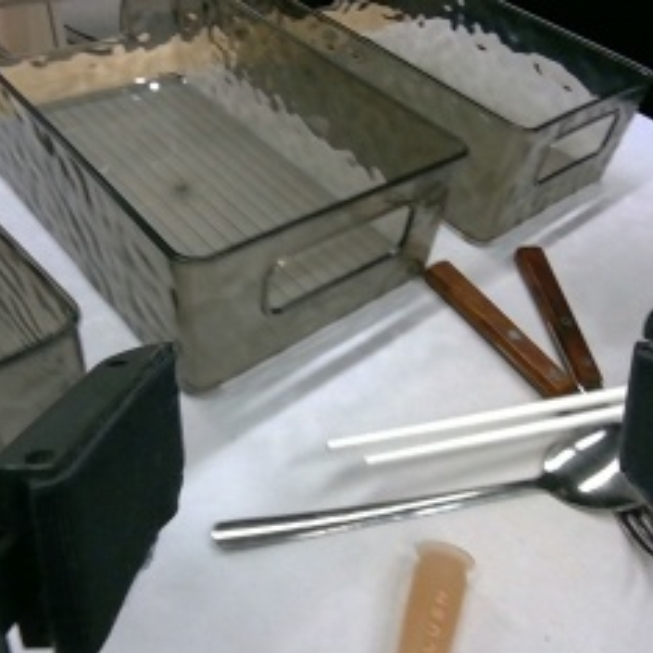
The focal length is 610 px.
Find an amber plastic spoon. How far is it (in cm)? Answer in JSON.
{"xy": [429, 601], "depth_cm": 19.6}
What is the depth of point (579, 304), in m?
0.34
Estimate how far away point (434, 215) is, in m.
0.29
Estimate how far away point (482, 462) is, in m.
0.25
